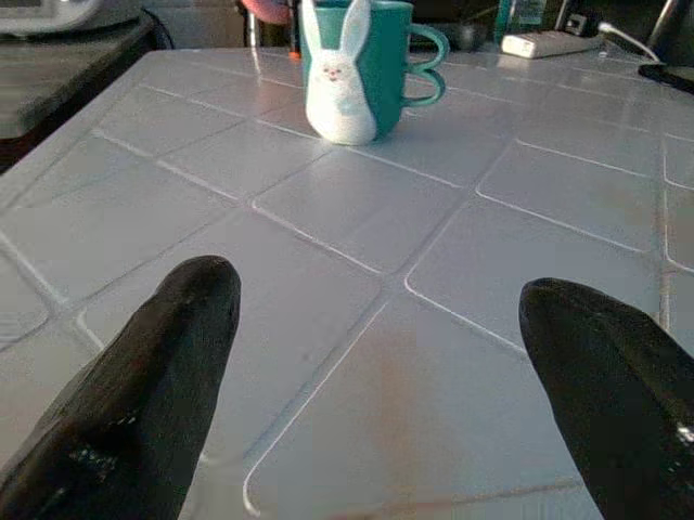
distance from camera to the spot at [110, 120]? Answer: The depth is 14.9 inches.
From the camera, how far is the spot at [658, 173]? Answer: About 11.6 inches.
what is distance of the spot at [384, 393] to the camera Answer: I'd say 5.7 inches.
Report the point-to-point distance between the spot at [150, 87] and the spot at [191, 321]. Answer: Straight line: 19.1 inches.
I want the depth gap: how far behind the spot at [191, 321] is the spot at [337, 257]? Answer: Looks like 5.4 inches.
Need to know the nearer one: the spot at [150, 87] or the spot at [433, 430]. Answer: I'd say the spot at [433, 430].
